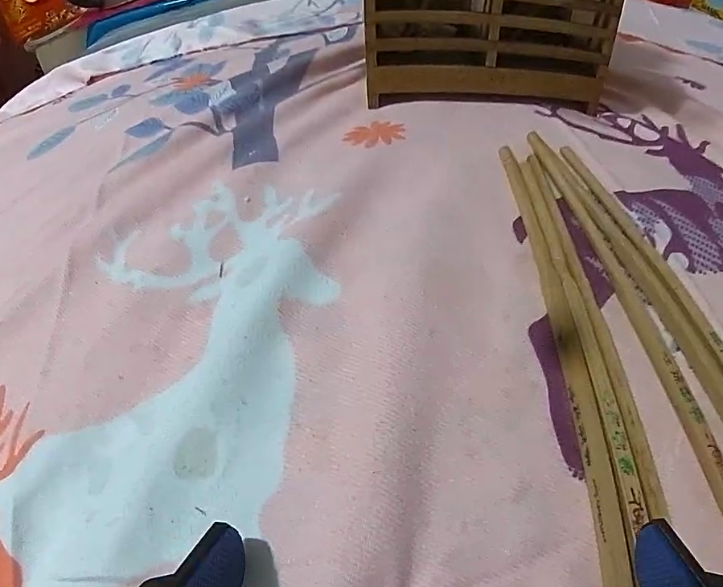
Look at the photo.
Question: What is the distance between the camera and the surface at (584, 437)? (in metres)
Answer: About 0.124 m.

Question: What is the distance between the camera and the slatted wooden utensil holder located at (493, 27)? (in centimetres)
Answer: About 24.1 cm.

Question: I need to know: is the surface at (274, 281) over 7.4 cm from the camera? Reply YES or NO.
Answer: YES.

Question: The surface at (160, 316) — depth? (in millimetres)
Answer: About 166 mm.

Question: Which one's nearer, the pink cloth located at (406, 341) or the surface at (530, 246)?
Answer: The pink cloth located at (406, 341).

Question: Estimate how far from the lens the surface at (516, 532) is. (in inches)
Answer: About 4.2 in.

